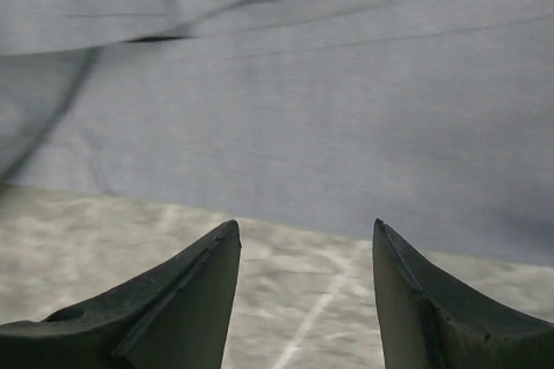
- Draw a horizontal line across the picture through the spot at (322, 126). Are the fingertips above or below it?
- Below.
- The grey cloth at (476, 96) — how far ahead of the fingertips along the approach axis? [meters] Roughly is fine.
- 0.07 m.
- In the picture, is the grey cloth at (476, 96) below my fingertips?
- No.
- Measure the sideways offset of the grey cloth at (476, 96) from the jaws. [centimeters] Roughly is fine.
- 7 cm to the right.
